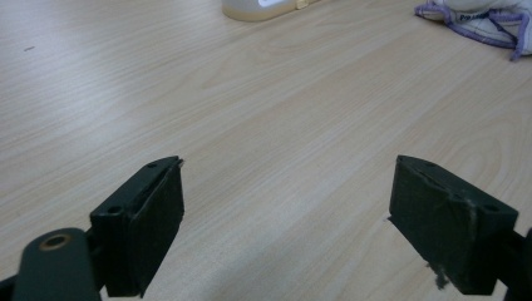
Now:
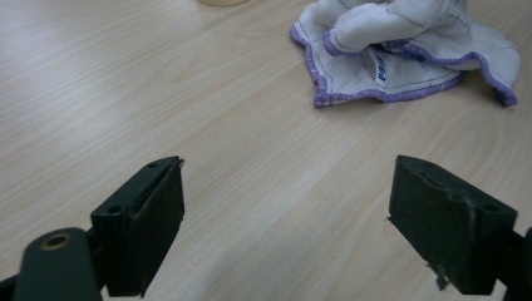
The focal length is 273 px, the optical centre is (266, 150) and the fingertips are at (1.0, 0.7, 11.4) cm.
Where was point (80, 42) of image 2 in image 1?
[106, 47]
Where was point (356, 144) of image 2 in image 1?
[370, 159]
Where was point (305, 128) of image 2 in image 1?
[323, 140]
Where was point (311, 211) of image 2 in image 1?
[326, 217]
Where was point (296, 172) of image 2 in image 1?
[313, 180]
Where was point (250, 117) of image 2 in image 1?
[271, 126]
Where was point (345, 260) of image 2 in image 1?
[357, 264]
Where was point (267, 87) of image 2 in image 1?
[289, 100]
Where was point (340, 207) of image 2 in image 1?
[353, 216]
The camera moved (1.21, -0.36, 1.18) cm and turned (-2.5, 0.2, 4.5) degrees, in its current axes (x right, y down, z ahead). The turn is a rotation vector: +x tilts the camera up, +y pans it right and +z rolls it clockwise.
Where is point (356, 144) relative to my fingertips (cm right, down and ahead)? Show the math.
Same point in image 1: (370, 159)
Lens distortion: small
With the camera's turn undone = (370, 159) rotated by (2.5, -0.2, -4.5) degrees = (369, 139)
Disparity in x = 369 - 356 = 13 px
Pixels from centre = 369 - 266 = 103 px
Depth = (focal length · move right - pixels from centre · move ahead) / disparity = (273 · 1.21 - 103 · 1.18) / 13 = (330.33 - 121.54) / 13 = 208.79 / 13 = 16.1 cm
Right of the camera = (x - centre x) · depth / focal length = (356 - 266) · 16.1 / 273 = 5.3 cm
Down from the camera = (y - centre y) · depth / focal length = (144 - 150) · 16.1 / 273 = -0.4 cm
Offset = (right, down, depth) - fingertips = (5.3, -0.4, 16.1) - (1.0, 0.7, 11.4) = (4.3, -1.1, 4.7) cm
Between the fingers? no
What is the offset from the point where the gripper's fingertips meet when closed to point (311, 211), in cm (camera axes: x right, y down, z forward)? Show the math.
Same point in image 1: (326, 217)
Lens distortion: small
With the camera's turn undone = (326, 217) rotated by (2.5, -0.2, -4.5) degrees = (329, 200)
Disparity in x = 329 - 311 = 18 px
Pixels from centre = 329 - 266 = 63 px
Depth = (focal length · move right - pixels from centre · move ahead) / disparity = (273 · 1.21 - 63 · 1.18) / 18 = (330.33 - 74.34) / 18 = 255.99 / 18 = 14.2 cm
Right of the camera = (x - centre x) · depth / focal length = (311 - 266) · 14.2 / 273 = 2.3 cm
Down from the camera = (y - centre y) · depth / focal length = (211 - 150) · 14.2 / 273 = 3.2 cm
Offset = (right, down, depth) - fingertips = (2.3, 3.2, 14.2) - (1.0, 0.7, 11.4) = (1.3, 2.5, 2.8) cm
Between the fingers? no
